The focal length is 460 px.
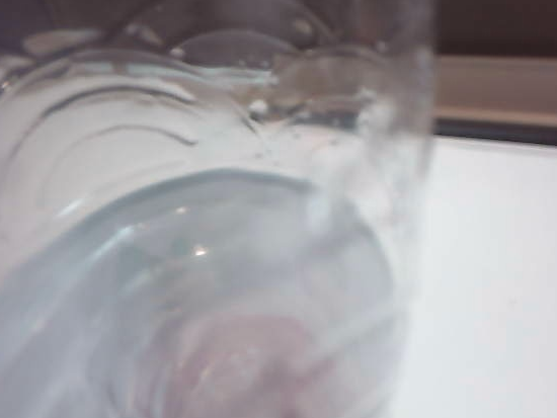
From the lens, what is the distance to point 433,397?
0.687 feet

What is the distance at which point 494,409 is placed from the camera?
0.657ft

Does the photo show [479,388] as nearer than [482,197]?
Yes

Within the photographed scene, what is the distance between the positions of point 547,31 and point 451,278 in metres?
0.329

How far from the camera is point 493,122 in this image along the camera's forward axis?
48.1cm

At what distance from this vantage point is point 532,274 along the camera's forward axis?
0.897 ft

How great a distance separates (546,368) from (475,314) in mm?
45

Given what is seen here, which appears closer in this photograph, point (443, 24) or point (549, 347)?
point (549, 347)

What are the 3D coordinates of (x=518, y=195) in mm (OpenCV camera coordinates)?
(187, -10, 353)

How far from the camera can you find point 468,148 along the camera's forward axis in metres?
0.437

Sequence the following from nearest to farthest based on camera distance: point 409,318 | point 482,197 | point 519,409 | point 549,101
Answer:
point 519,409, point 409,318, point 482,197, point 549,101

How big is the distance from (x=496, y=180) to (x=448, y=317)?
174 millimetres

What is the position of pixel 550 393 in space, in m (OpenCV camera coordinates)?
(0.123, 0.084, 0.203)

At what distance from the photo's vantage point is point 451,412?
202 mm

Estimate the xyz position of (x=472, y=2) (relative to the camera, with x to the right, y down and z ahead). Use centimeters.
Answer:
(20.2, -21.5, 47.5)

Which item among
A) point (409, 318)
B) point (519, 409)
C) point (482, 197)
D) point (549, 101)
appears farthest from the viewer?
point (549, 101)

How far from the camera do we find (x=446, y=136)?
467mm

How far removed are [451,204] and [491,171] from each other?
7.1 cm

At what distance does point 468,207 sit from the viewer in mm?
346

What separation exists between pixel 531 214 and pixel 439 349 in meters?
0.157

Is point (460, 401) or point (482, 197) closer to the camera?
point (460, 401)

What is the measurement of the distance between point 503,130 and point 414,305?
0.286m

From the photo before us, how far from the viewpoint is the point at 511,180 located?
0.374m
